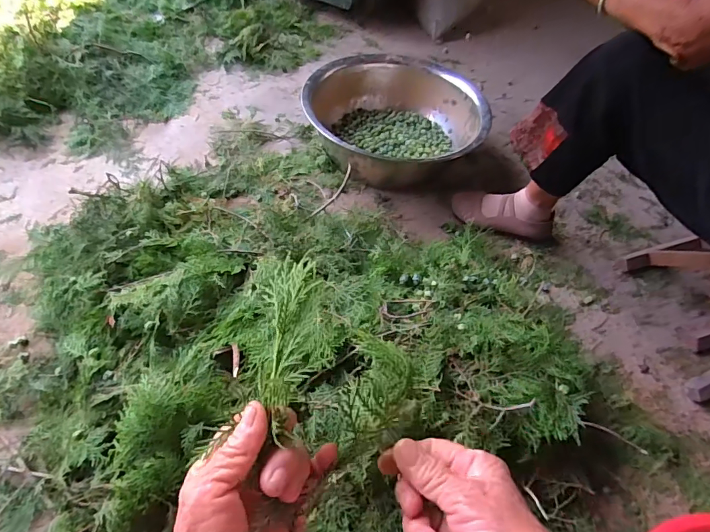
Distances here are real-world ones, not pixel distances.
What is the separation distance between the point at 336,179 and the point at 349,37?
0.681 m

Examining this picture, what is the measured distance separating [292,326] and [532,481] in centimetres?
43.5

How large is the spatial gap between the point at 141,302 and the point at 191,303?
0.311 ft

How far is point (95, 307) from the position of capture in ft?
2.435

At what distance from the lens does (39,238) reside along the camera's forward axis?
2.936 ft

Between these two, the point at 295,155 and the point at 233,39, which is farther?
the point at 233,39

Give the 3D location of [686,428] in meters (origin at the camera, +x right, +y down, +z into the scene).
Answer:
(0.587, 0.288, 0.765)

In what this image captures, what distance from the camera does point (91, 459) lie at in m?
0.586

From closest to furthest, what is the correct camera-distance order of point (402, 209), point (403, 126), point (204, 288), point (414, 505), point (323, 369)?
point (414, 505), point (323, 369), point (204, 288), point (402, 209), point (403, 126)

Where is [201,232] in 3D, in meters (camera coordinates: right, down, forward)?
(-0.289, -0.064, 0.811)

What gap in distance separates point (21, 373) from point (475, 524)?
0.797 metres

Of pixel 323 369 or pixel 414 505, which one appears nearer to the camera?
pixel 414 505

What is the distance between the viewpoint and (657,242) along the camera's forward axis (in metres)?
0.997

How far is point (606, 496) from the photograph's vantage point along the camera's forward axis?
700 mm

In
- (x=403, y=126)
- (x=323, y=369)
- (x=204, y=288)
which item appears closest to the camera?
(x=323, y=369)

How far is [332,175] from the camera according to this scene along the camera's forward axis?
1068 millimetres

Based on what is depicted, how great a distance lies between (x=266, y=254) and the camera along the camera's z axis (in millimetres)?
777

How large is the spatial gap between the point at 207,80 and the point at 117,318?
0.811 meters

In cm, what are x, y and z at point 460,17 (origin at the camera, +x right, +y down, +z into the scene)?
(37.0, -86.9, 151.0)

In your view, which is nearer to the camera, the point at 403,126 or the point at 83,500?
the point at 83,500

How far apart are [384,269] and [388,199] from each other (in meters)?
0.302

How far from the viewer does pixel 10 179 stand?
0.988 metres

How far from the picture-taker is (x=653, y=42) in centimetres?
62.4
